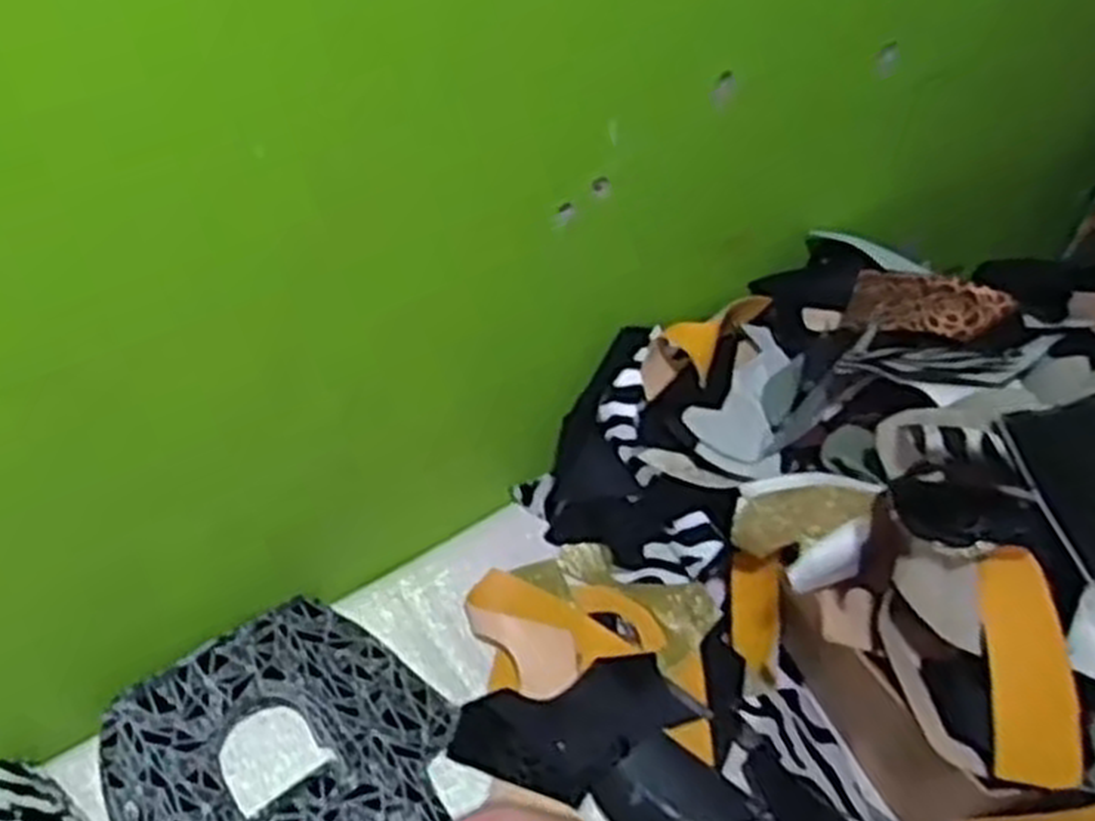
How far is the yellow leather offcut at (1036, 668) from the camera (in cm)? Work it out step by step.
Endpoints: (1019, 547), (1040, 788)
Physical span ≈ 12.4 cm
Span in pixels = sqrt((1040 - 1019)^2 + (788 - 547)^2) = 242 px
Focal length ≈ 1060 px
Depth = focal length * physical span / span in pixels = 1060 * 12.4 / 242 = 54.3 cm
